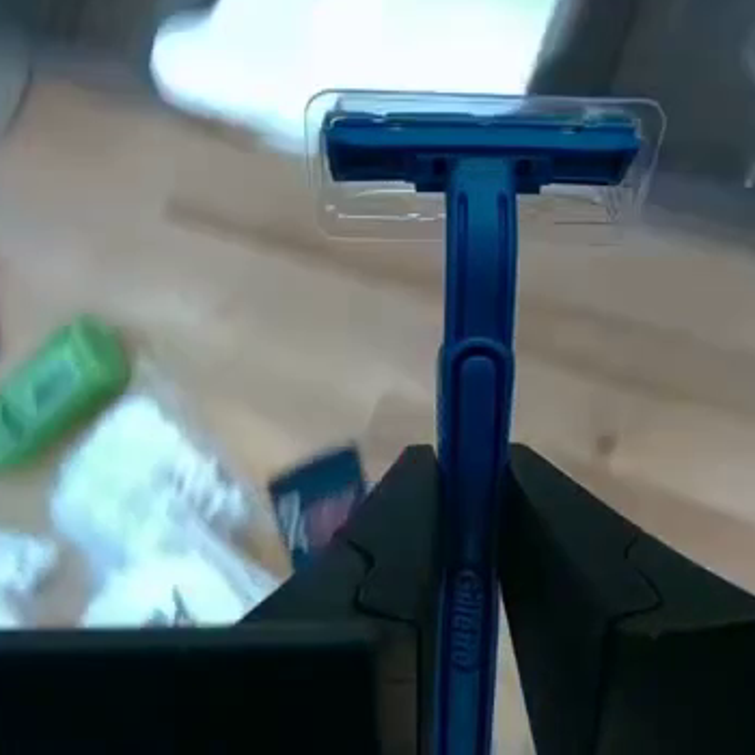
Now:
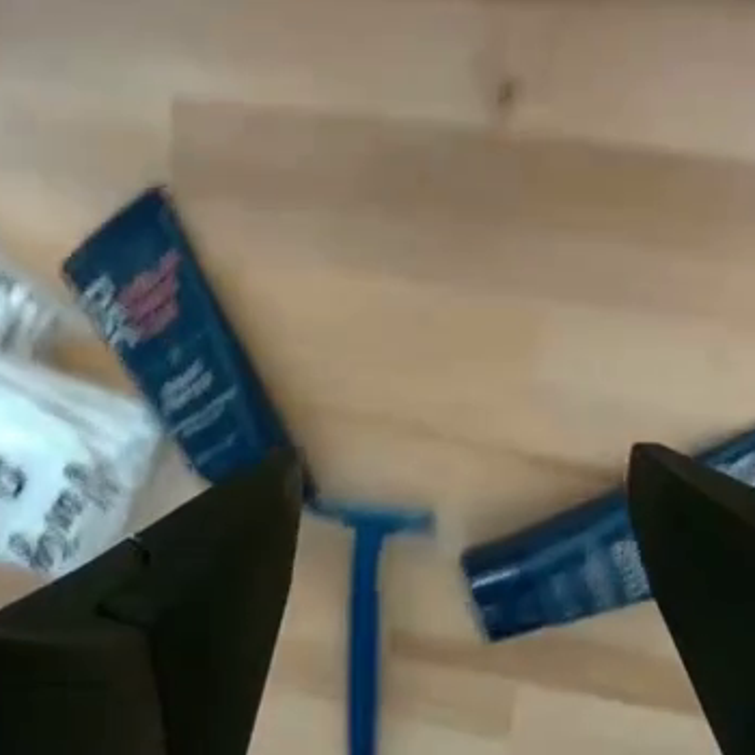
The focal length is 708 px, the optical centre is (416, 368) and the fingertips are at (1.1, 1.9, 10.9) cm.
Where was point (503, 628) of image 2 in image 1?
out of view
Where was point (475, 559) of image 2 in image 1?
out of view
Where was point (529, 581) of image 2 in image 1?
out of view
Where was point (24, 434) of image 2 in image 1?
[207, 593]
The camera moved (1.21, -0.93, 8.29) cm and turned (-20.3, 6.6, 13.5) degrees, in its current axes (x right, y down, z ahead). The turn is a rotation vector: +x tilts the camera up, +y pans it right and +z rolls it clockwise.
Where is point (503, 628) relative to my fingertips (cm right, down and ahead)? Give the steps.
In image 1: out of view, so can't triangulate
Depth: about 20.3 cm
Right of the camera = (x - centre x) * depth / focal length = (503 - 416) * 20.3 / 708 = 2.5 cm
Down from the camera = (y - centre y) * depth / focal length = (628 - 368) * 20.3 / 708 = 7.5 cm
From the fingertips = (right, down, depth) - fingertips = (2.5, 7.5, 20.3) - (1.1, 1.9, 10.9) = (1.4, 5.6, 9.4) cm
Would closing now pinch that exact spot? no
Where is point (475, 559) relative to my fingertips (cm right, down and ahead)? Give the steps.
In image 1: out of view, so can't triangulate
Depth: about 20.9 cm
Right of the camera = (x - centre x) * depth / focal length = (475 - 416) * 20.9 / 708 = 1.7 cm
Down from the camera = (y - centre y) * depth / focal length = (559 - 368) * 20.9 / 708 = 5.6 cm
From the fingertips = (right, down, depth) - fingertips = (1.7, 5.6, 20.9) - (1.1, 1.9, 10.9) = (0.6, 3.7, 10.0) cm
Would closing now pinch that exact spot? no
